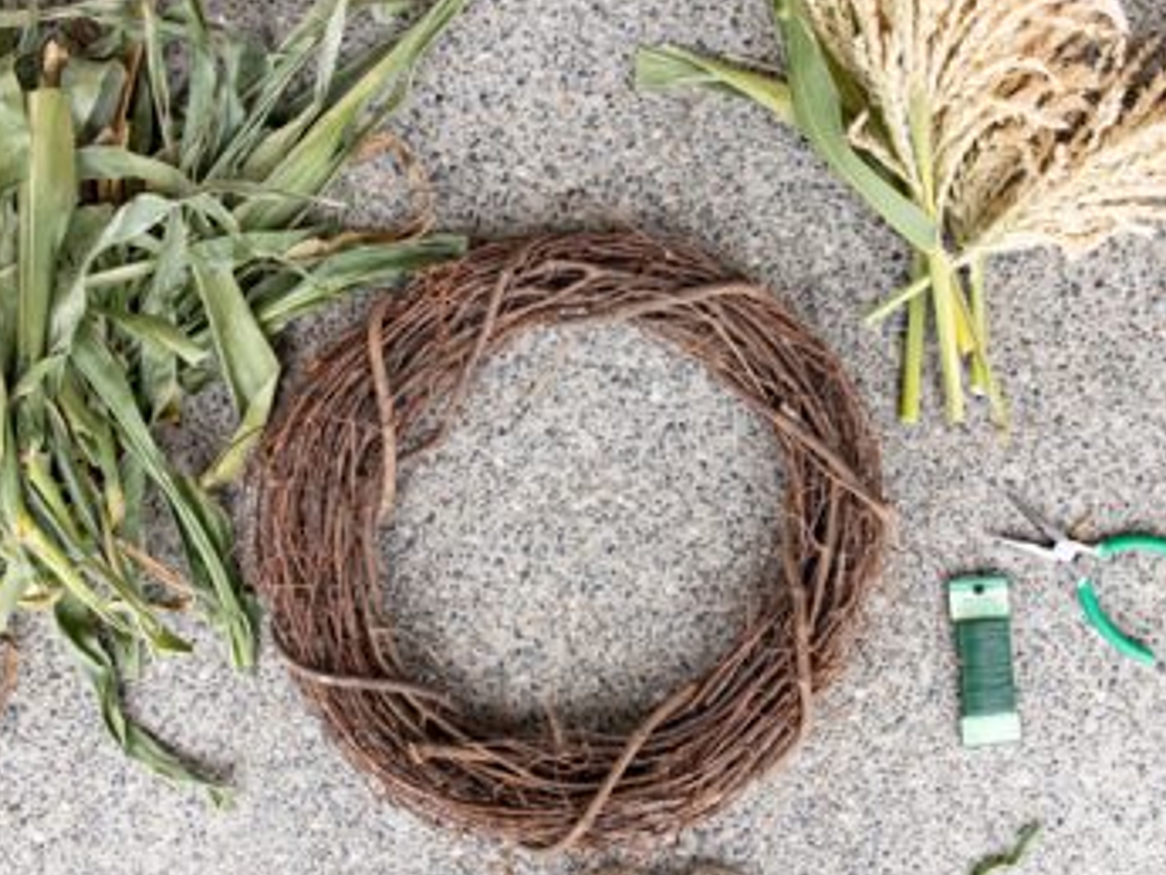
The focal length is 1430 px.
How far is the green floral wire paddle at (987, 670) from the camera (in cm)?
145.7
